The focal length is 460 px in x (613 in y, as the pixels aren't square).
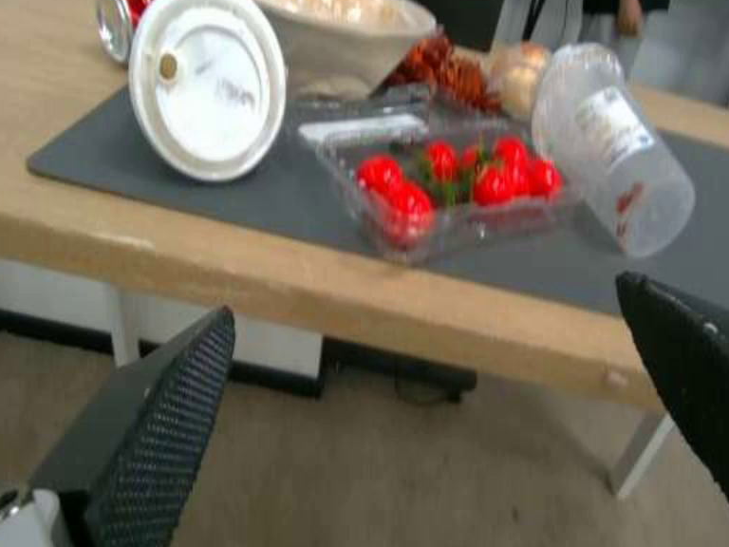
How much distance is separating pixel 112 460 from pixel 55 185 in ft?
0.751

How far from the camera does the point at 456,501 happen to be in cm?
102.7

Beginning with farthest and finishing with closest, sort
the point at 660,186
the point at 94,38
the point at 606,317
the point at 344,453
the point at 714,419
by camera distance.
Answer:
the point at 344,453
the point at 94,38
the point at 660,186
the point at 606,317
the point at 714,419

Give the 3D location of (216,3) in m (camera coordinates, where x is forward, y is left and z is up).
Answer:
(0.255, 0.080, 0.111)

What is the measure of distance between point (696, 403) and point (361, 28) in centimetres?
32.5

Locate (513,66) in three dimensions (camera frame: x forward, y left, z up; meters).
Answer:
(0.480, -0.159, 0.164)

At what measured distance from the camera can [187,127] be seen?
0.848 ft

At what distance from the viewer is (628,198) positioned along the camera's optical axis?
0.305 m

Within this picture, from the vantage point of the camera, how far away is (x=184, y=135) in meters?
0.259

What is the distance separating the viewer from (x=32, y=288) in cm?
106.5

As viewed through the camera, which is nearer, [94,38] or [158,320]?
[94,38]

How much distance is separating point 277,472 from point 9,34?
2.549ft

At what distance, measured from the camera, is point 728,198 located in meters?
0.441

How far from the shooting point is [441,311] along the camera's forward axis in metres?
0.243

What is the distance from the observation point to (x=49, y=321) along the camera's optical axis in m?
1.101

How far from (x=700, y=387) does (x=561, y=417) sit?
1.307 m

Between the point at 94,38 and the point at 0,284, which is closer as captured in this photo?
the point at 94,38

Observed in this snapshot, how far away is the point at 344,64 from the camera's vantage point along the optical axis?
39.0 centimetres

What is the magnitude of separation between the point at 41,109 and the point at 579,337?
353mm

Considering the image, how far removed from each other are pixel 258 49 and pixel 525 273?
188 millimetres

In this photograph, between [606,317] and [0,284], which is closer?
[606,317]

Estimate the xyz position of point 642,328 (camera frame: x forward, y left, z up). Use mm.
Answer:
(103, -64, -10)

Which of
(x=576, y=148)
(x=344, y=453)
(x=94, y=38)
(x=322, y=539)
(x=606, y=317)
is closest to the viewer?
(x=606, y=317)
